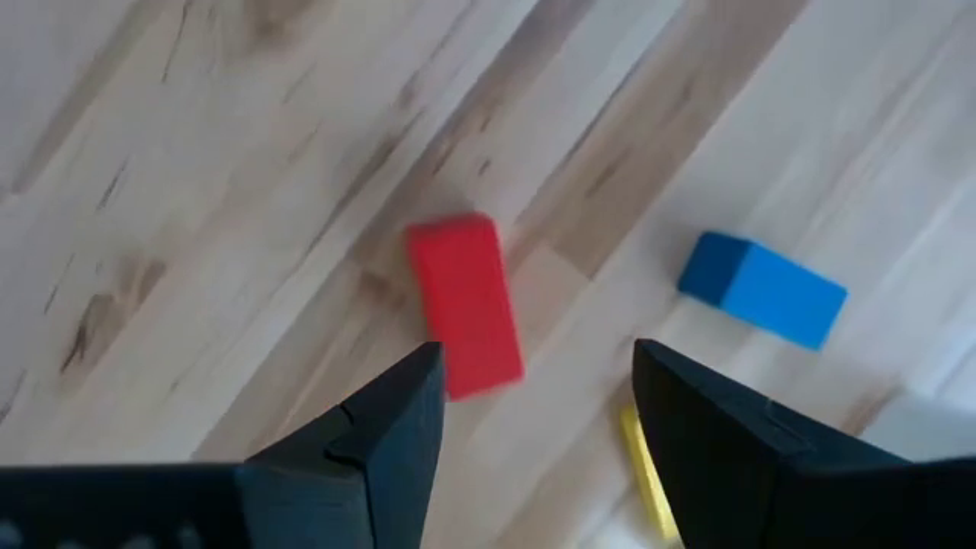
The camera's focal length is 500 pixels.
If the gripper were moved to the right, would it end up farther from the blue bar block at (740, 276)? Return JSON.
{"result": false}
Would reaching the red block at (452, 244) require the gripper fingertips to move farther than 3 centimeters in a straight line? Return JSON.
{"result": true}
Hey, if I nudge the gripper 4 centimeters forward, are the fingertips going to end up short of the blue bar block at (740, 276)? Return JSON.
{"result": true}
